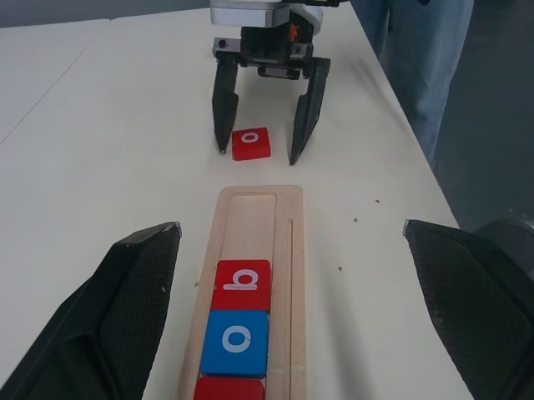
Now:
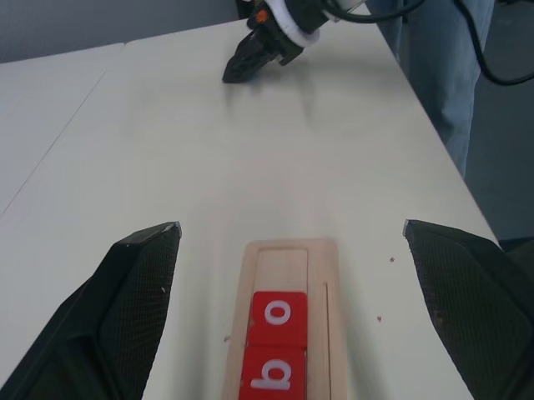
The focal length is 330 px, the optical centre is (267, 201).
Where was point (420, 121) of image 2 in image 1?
[389, 97]
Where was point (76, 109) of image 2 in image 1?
[58, 76]
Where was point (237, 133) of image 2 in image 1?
hidden
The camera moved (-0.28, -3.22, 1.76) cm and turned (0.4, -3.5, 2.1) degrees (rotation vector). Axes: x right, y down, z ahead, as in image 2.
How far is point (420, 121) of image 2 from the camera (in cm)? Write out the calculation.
In image 1: (389, 97)
Lens distortion: small
Corrected for the turn = (389, 97) rotated by (-0.4, 3.5, -2.1) degrees = (408, 92)
Disparity in y = 92 - 121 = -29 px
Pixels from centre = 92 - 201 = -109 px
Depth = (focal length * move down - pixels from centre * move ahead) / disparity = (330 * (-3.22) - (-109) * 1.76) / (-29) = (-1062.6 - (-191.84)) / (-29) = -870.76 / (-29) = 30.0 cm
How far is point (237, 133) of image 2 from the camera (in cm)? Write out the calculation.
In image 1: hidden, so can't triangulate
Depth by eye: about 33.3 cm
